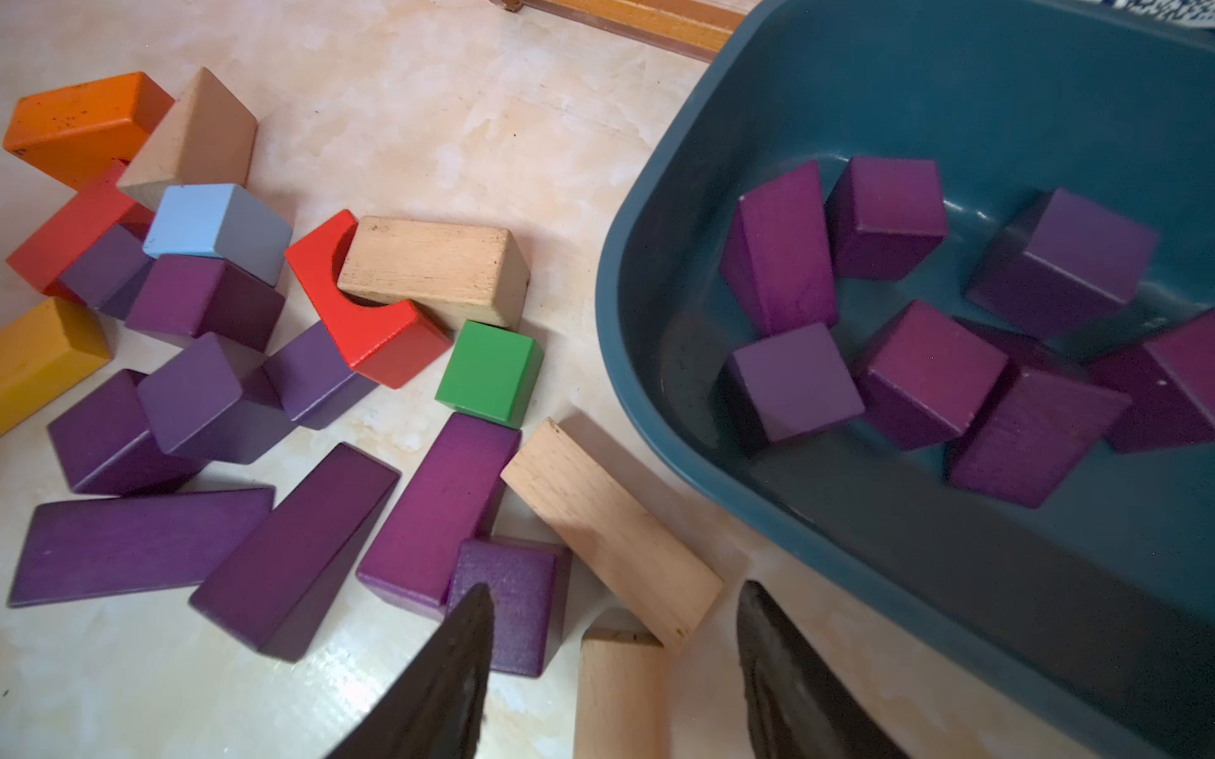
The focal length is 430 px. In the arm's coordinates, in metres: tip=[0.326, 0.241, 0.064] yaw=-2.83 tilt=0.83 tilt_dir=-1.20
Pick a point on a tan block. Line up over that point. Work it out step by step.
Tan block: pixel (621, 696)
Going straight down, the gripper lands at: (620, 589)
Gap right in the image ≈ -0.001 m
Gap up in the image ≈ -0.026 m
Image right, in the arm's axes = (cos(yaw), sin(yaw)) = (cos(-2.83), sin(-2.83)) = (-0.952, -0.307)
Image up, in the arm's axes = (-sin(yaw), cos(yaw)) = (0.307, -0.952)
Move = gap right * image right + gap up * image up = -0.001 * (-0.952, -0.307) + (-0.026) * (0.307, -0.952) = (-0.007, 0.025) m
New position = tip + move = (0.326, 0.241) + (-0.007, 0.025) = (0.319, 0.266) m
Length of the move = sqrt((-0.007)^2 + 0.025^2) = 0.026 m
Lined up before moving (within 0.02 m)? 0.026 >= 0.02, so no
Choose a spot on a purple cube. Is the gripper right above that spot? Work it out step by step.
Purple cube: pixel (519, 591)
Going straight down, the gripper lands at: (620, 589)
Gap right in the image ≈ -0.028 m
Gap up in the image ≈ 0.001 m
Image right, in the arm's axes = (cos(yaw), sin(yaw)) = (cos(-2.83), sin(-2.83)) = (-0.952, -0.307)
Image up, in the arm's axes = (-sin(yaw), cos(yaw)) = (0.307, -0.952)
Move = gap right * image right + gap up * image up = -0.028 * (-0.952, -0.307) + 0.001 * (0.307, -0.952) = (0.027, 0.008) m
New position = tip + move = (0.326, 0.241) + (0.027, 0.008) = (0.353, 0.249) m
Length of the move = sqrt(0.027^2 + 0.008^2) = 0.028 m
Lined up (within 0.02 m)? 0.028 >= 0.02, so no
